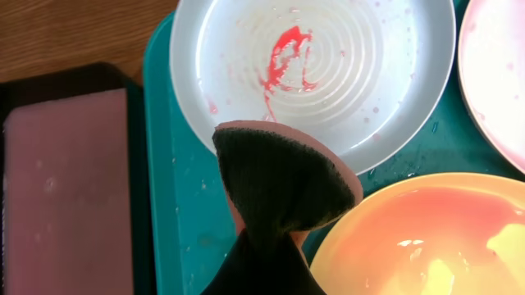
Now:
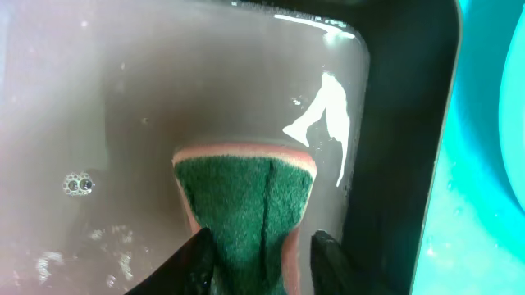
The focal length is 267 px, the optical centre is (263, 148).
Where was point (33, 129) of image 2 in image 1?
[39, 167]
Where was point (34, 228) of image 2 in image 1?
[43, 209]
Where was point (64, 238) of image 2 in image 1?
[52, 211]
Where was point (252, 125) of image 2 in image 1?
[111, 144]
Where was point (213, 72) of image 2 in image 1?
[94, 126]
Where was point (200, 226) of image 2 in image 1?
on the gripper
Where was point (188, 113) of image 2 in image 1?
[87, 146]
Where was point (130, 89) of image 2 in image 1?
[67, 142]
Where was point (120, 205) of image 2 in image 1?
[70, 192]
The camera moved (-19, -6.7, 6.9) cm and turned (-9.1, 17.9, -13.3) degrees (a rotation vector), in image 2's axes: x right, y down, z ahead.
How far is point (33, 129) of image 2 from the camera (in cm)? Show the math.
In image 1: (39, 167)
Lens distortion: small
With the camera's turn undone = (39, 167) rotated by (9.1, -17.9, 13.3) degrees = (-162, 34)
Disparity in x = -162 - 33 = -195 px
Pixels from centre = -162 - 263 = -425 px
Depth = (focal length * move right - pixels from centre * move ahead) / disparity = (267 * (-19) - (-425) * 6.9) / (-195) = (-5073 - (-2932.5)) / (-195) = -2140.5 / (-195) = 11.0 cm
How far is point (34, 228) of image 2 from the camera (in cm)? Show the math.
In image 1: (43, 209)
Lens distortion: small
With the camera's turn undone = (43, 209) rotated by (9.1, -17.9, 13.3) degrees = (-157, 96)
Disparity in x = -157 - 34 = -191 px
Pixels from centre = -157 - 263 = -420 px
Depth = (focal length * move right - pixels from centre * move ahead) / disparity = (267 * (-19) - (-420) * 6.9) / (-191) = (-5073 - (-2898)) / (-191) = -2175 / (-191) = 11.4 cm
